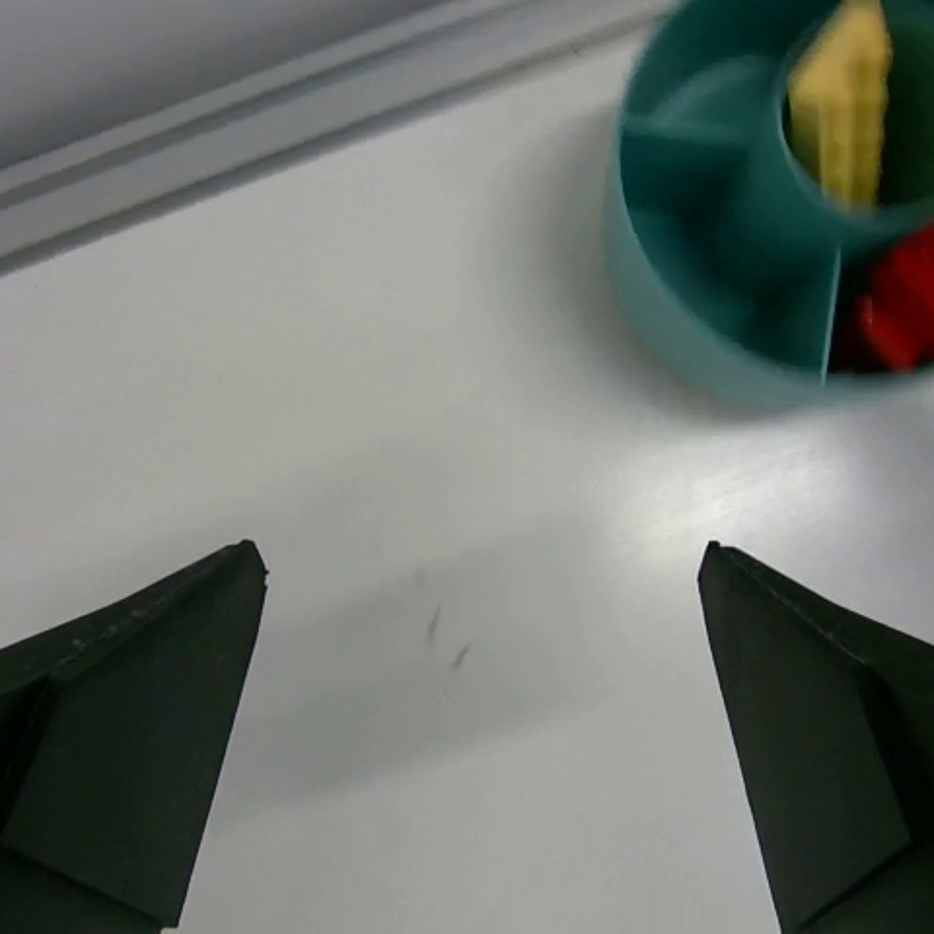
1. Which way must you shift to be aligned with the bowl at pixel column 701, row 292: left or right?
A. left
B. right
B.
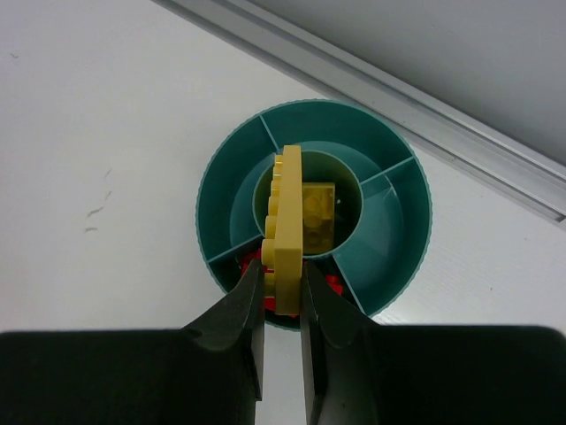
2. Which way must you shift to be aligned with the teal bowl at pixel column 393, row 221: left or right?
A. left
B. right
B.
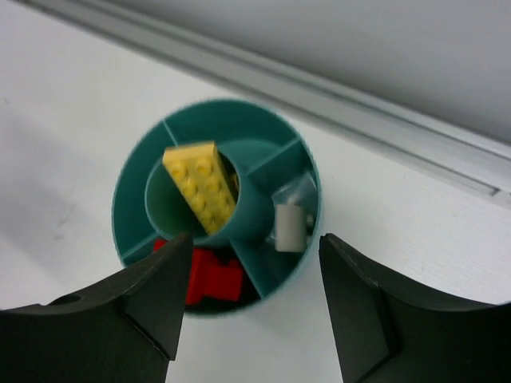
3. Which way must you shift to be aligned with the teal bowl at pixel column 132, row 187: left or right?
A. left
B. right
A.
